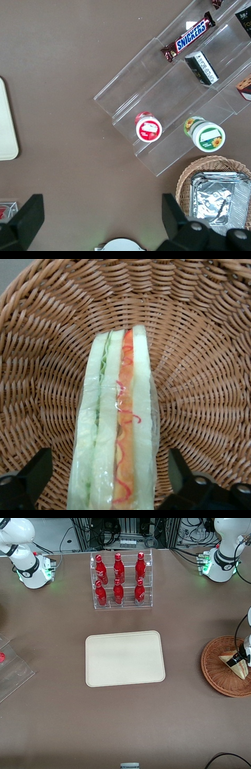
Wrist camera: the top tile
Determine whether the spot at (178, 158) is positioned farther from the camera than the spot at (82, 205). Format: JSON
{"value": false}
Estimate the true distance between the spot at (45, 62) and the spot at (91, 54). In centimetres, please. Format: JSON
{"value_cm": 12.6}
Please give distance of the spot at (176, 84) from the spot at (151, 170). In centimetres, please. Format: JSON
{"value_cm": 24.8}
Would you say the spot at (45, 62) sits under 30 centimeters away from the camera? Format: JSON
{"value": false}
